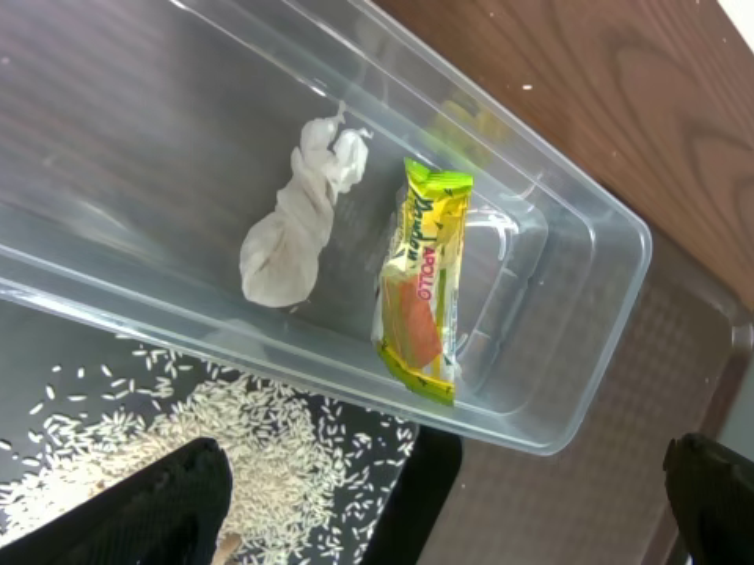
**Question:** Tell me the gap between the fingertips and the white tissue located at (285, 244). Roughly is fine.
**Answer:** 7 inches

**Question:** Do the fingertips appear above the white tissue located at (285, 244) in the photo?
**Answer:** no

